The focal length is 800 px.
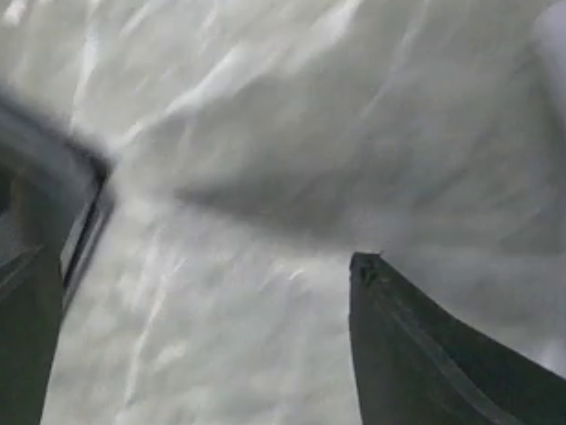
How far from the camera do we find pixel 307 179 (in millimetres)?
155

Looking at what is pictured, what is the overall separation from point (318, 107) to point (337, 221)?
0.89 inches

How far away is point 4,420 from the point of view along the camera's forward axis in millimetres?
110

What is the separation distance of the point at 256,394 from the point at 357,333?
0.168ft

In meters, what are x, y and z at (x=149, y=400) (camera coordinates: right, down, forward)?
(-0.031, 0.044, 0.187)

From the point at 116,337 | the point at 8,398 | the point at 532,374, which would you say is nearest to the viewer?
the point at 532,374

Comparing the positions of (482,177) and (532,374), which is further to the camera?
(482,177)

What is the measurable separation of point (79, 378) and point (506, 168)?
112 mm

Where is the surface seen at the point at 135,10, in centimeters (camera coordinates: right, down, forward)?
(-3.0, -4.0, 15.4)

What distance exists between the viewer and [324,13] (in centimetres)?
14.3

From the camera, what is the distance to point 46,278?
0.436 ft

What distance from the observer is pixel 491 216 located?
14.6cm

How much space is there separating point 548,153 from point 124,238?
8.9 cm

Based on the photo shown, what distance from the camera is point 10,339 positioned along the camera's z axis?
4.41 inches

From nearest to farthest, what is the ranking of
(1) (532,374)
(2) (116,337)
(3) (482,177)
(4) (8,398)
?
(1) (532,374) → (4) (8,398) → (3) (482,177) → (2) (116,337)

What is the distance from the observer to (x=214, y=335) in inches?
6.89

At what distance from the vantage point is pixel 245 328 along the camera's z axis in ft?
0.563

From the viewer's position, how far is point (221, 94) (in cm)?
15.5

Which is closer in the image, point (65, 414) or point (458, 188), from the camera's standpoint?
point (458, 188)

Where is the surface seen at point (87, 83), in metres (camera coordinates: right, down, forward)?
(-0.041, -0.027, 0.164)

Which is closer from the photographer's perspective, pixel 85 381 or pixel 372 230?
pixel 372 230

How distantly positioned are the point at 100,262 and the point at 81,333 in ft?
0.068
